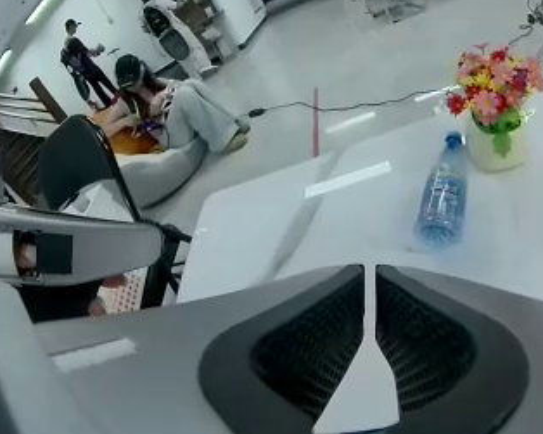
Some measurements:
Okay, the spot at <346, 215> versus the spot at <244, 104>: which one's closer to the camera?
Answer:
Should be the spot at <346, 215>.
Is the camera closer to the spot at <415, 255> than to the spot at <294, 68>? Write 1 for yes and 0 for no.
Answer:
1
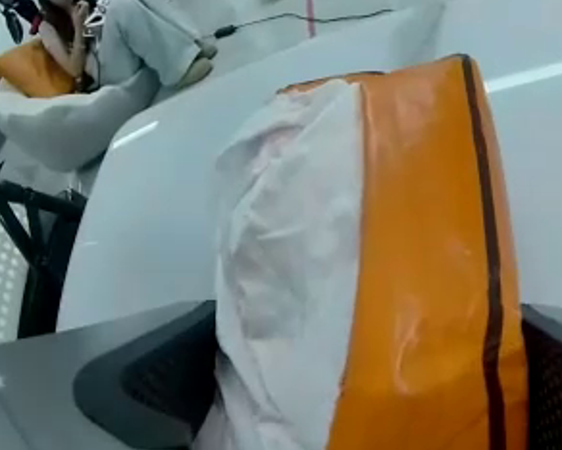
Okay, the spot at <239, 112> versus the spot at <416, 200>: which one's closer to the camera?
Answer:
Should be the spot at <416, 200>.
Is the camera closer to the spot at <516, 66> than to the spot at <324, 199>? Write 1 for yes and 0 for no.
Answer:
0
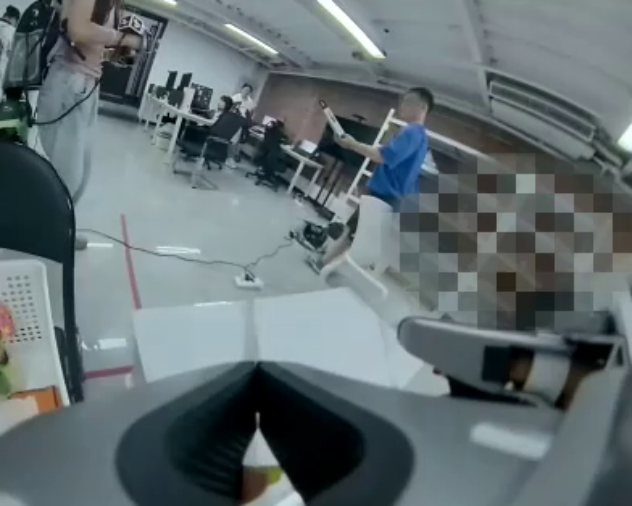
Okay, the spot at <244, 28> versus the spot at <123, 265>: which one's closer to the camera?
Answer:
Should be the spot at <123, 265>.
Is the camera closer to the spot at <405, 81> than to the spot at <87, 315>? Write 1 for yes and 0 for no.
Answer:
0
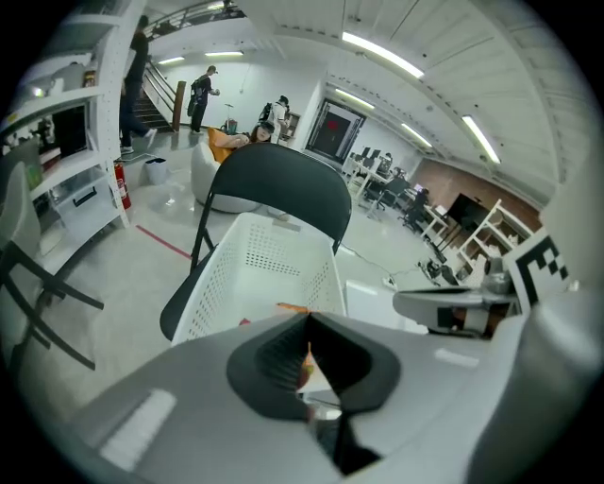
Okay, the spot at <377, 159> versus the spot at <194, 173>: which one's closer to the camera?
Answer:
Should be the spot at <194, 173>.
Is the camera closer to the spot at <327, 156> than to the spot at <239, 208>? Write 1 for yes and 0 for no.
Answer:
0
